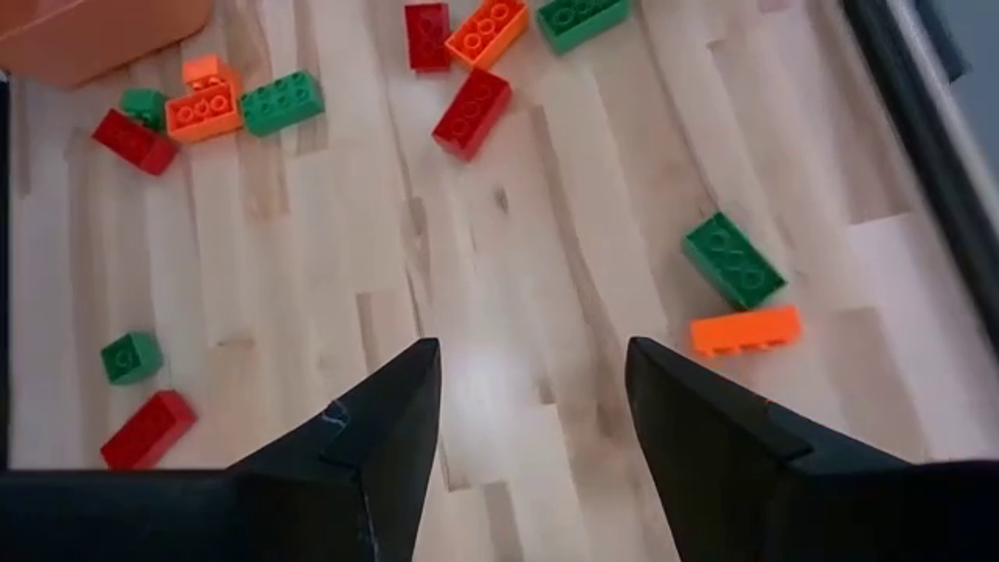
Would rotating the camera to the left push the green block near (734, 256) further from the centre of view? yes
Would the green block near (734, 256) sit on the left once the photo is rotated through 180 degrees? yes
